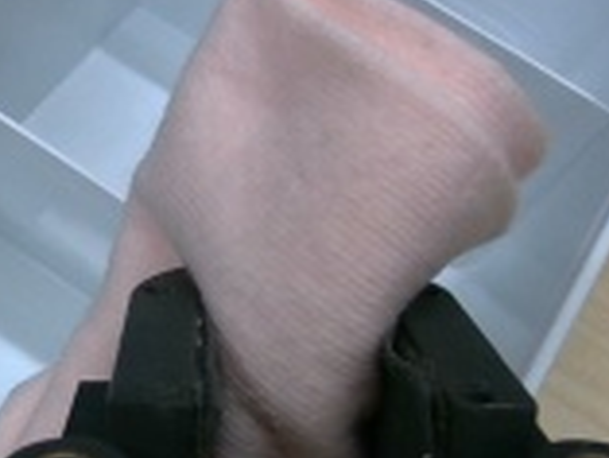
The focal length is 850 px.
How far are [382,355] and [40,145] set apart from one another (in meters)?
0.091

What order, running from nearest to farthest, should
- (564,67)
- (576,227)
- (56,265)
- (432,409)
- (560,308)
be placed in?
(432,409)
(560,308)
(576,227)
(56,265)
(564,67)

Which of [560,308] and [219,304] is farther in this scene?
[560,308]

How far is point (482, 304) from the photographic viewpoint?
21.2 centimetres

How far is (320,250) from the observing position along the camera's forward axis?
0.085 meters

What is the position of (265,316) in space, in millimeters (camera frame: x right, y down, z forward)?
(-4, 9, 88)

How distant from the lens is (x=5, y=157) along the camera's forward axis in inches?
6.52

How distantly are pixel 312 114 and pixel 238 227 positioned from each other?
1.4 cm

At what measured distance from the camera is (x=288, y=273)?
0.283ft

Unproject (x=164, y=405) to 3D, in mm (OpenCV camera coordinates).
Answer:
(-12, 15, 70)

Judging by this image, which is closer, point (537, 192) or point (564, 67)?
point (537, 192)

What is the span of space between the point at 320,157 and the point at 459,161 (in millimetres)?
13

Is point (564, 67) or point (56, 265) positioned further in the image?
point (564, 67)

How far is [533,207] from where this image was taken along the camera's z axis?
20.2 centimetres

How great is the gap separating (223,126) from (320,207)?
1.5cm

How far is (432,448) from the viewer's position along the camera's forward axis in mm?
75

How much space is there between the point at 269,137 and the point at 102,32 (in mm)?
160

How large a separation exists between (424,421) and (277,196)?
27 mm

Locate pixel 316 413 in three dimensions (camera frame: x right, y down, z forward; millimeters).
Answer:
(1, 19, 87)

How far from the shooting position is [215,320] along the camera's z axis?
0.091 metres

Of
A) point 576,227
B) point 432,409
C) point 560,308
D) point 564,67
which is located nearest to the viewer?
point 432,409

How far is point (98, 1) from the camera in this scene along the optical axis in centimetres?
22.0

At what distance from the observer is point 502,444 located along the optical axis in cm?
7.3
